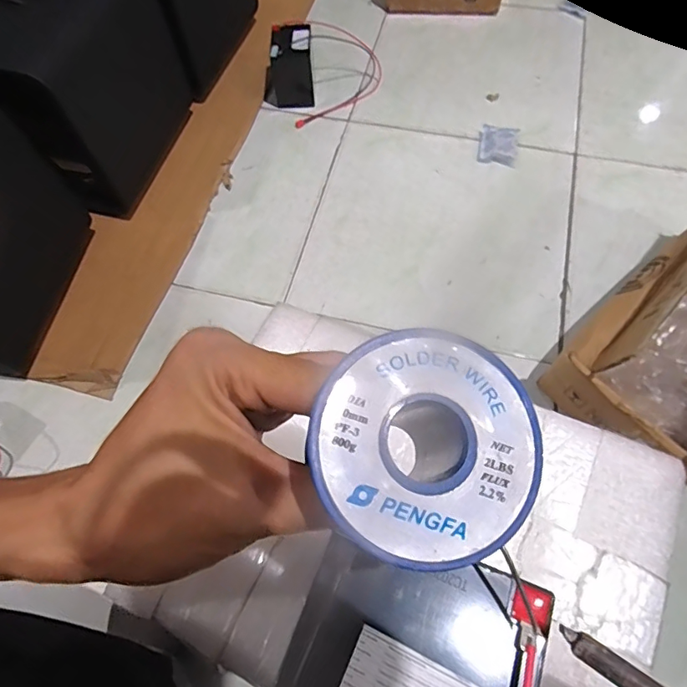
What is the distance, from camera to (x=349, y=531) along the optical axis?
12.6 centimetres

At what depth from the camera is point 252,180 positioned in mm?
837

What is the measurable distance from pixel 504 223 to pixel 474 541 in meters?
0.715

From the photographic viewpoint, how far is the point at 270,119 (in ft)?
2.922

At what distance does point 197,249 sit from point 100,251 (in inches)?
5.80

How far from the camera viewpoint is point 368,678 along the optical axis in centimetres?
17.7

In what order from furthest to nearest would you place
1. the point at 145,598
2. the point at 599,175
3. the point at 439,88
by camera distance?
the point at 439,88
the point at 599,175
the point at 145,598

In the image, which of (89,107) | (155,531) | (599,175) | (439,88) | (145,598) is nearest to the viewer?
(155,531)

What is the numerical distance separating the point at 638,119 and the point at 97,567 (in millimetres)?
1005

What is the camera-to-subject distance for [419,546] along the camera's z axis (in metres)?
0.126

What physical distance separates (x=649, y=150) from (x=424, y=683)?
91.4 cm

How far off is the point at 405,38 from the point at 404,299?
58.9 cm

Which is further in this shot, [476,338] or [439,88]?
[439,88]

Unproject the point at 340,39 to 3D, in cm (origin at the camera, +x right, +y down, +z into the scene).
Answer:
(-0.6, -59.0, 94.3)

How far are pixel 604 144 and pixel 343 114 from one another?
45.5 centimetres

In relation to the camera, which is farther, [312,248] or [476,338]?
[312,248]

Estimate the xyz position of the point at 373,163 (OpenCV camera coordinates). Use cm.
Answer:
(5.1, -30.8, 83.2)

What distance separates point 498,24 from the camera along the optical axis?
974 mm

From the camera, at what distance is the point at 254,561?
284 millimetres

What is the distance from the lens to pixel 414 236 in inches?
30.60

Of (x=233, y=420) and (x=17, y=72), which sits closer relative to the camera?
(x=233, y=420)

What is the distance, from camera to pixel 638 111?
843 mm

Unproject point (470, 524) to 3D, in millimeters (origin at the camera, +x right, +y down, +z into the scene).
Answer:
(34, 48, 128)
